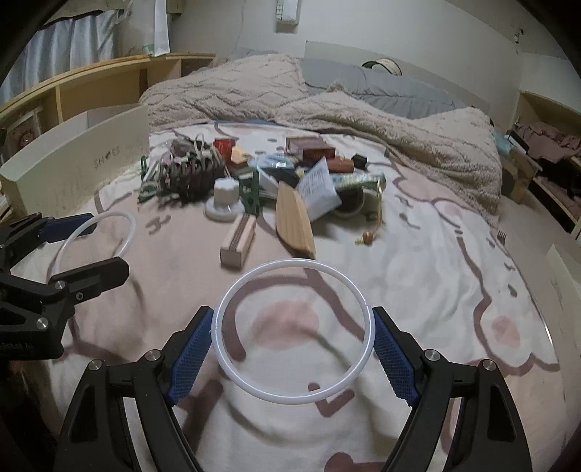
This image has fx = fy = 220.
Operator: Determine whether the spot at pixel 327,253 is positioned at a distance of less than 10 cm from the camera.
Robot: no
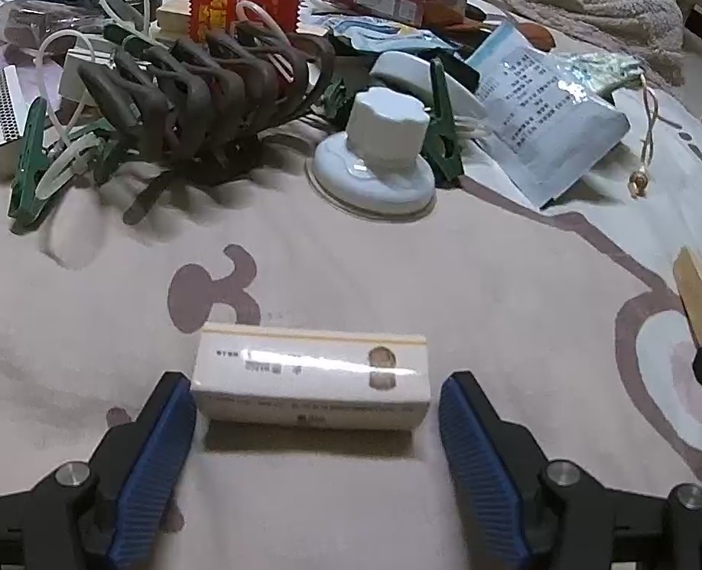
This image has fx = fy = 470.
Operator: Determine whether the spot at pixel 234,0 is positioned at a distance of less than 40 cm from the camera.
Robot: yes
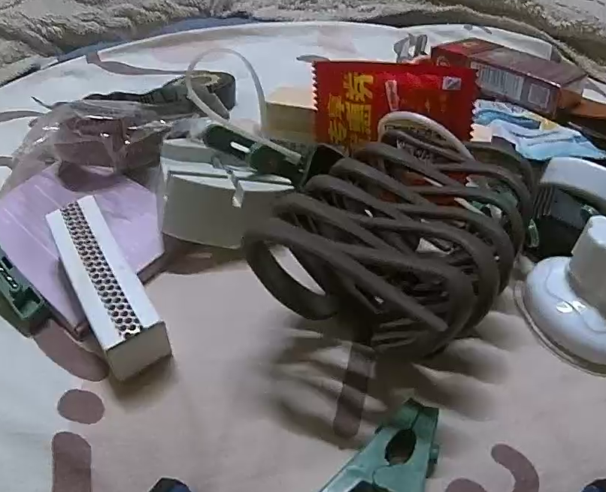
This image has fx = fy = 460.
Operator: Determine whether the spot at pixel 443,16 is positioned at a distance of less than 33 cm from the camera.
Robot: no
